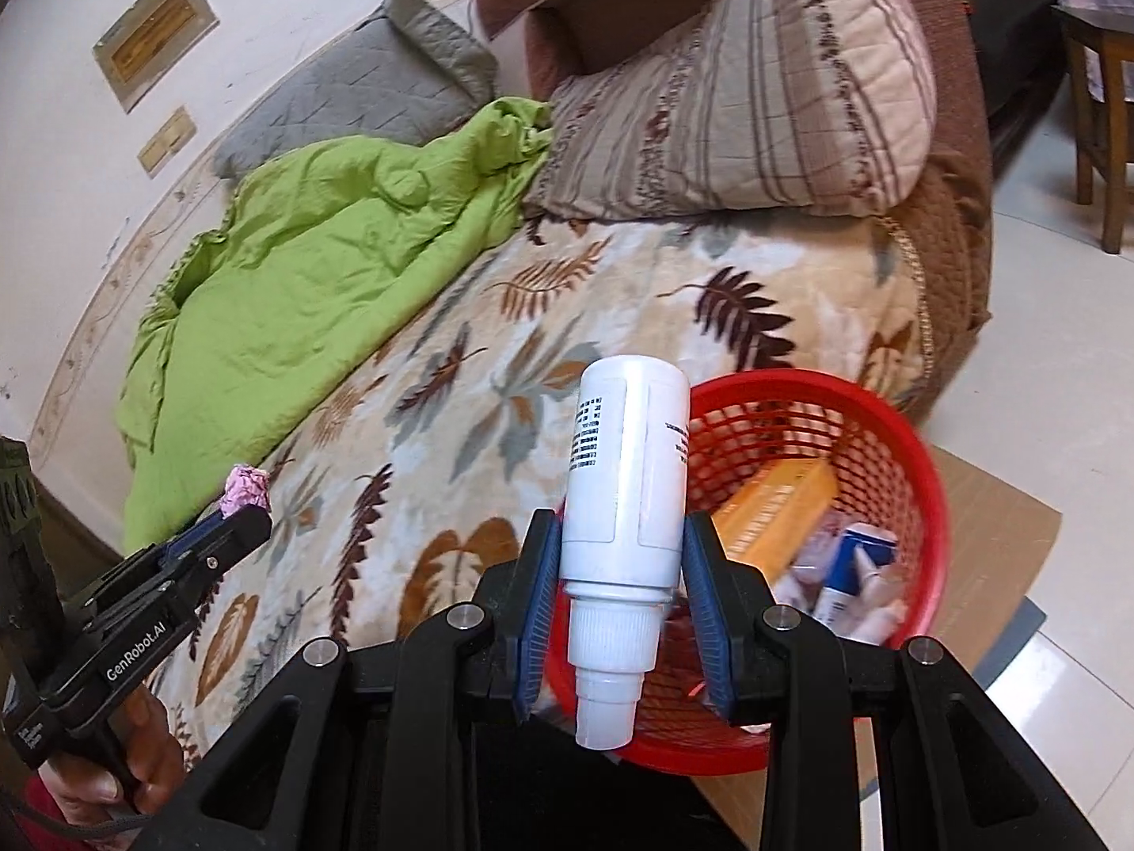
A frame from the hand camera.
1. I need the width of the white plastic bottle. I need it in centimetres. Round it.
I'd estimate 3 cm.
2. Estimate the distance that separates the red basket located at (911, 453) and the paper ball located at (246, 489). I need it in centimetres. Round it.
30 cm or so.
